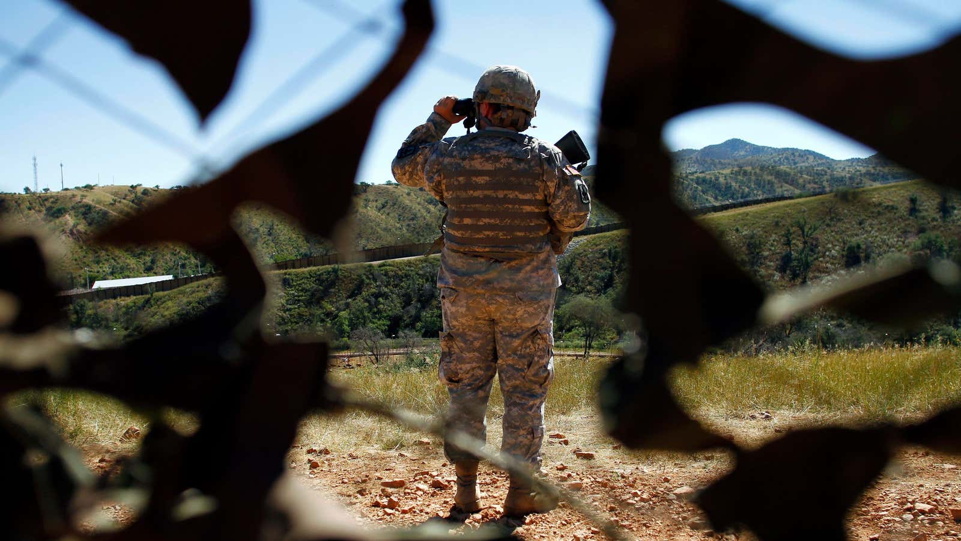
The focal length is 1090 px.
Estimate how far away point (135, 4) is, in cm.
218.1
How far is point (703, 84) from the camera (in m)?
2.200
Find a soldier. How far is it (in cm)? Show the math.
Position in the image: (495, 265)
Opposite edges: (491, 70), (507, 512)
Span in the image = sqrt((507 - 491)^2 + (512 - 70)^2) = 442 px
True span: about 187.0 cm
Depth = focal length * true span / span in the image = 1090 * 187.0 / 442 = 461.2 cm
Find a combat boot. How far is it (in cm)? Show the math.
Position in the image: (528, 499)
Opposite edges: (504, 499), (557, 501)
Span in the image = sqrt((557 - 504)^2 + (501 - 499)^2) = 53 px
True span: about 21.8 cm
Depth = focal length * true span / span in the image = 1090 * 21.8 / 53 = 448.3 cm
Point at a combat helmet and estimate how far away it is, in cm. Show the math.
Position in the image: (507, 88)
Opposite edges: (478, 80), (539, 96)
Span in the image = sqrt((539 - 478)^2 + (96 - 80)^2) = 63 px
True span: about 25.6 cm
Depth = focal length * true span / span in the image = 1090 * 25.6 / 63 = 442.9 cm
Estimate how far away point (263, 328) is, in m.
2.225
